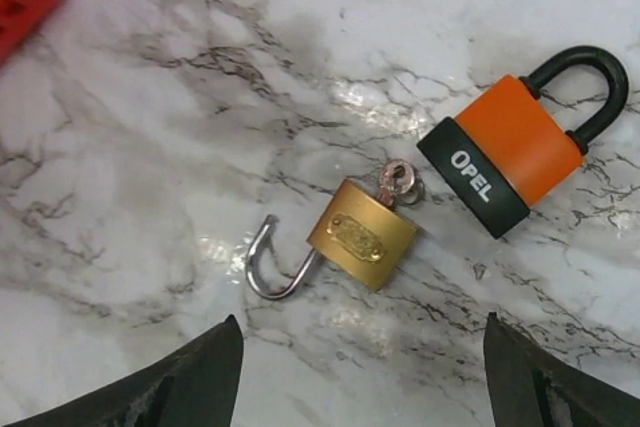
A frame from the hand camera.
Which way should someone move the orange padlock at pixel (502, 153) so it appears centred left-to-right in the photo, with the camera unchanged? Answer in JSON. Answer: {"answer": "left"}
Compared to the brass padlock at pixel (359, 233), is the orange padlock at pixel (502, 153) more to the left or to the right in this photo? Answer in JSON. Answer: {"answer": "right"}
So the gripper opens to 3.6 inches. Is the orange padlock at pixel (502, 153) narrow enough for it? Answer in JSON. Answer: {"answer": true}
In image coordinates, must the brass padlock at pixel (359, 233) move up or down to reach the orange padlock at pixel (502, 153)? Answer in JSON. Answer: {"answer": "up"}
